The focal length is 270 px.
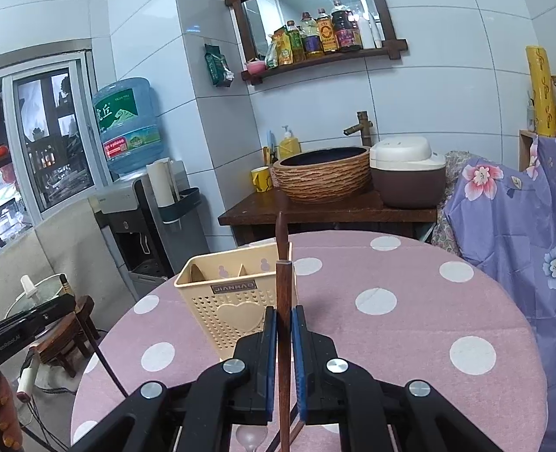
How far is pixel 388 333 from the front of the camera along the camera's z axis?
0.343 metres

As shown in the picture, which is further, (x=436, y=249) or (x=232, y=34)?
(x=232, y=34)

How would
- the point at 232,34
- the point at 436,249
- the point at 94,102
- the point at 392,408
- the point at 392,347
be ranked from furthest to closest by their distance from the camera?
the point at 232,34, the point at 94,102, the point at 436,249, the point at 392,347, the point at 392,408

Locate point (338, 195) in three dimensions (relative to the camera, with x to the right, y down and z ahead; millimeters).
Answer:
(202, -105, 882)

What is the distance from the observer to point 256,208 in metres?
1.044

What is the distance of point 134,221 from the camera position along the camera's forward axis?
94.6cm

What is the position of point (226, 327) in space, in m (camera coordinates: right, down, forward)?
(-0.067, 0.130, 0.323)

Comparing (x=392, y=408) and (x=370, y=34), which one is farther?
(x=370, y=34)

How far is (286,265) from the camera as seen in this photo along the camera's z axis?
0.118 m

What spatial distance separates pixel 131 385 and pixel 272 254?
32.3 cm

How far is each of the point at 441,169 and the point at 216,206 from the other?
861mm

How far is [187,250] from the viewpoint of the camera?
1.116m

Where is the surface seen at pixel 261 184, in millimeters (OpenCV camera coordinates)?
(-76, -192, 1236)

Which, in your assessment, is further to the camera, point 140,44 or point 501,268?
point 140,44

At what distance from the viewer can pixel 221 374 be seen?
2.83 inches

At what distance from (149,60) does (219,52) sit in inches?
12.41

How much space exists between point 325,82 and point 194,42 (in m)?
0.606

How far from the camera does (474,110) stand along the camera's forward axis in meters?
0.843

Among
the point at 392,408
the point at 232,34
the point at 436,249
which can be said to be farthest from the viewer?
the point at 232,34

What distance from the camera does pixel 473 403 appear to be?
194 mm

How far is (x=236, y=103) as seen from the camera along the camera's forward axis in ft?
3.835

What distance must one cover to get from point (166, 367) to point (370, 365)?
0.317 metres

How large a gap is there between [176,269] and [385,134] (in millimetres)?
1080
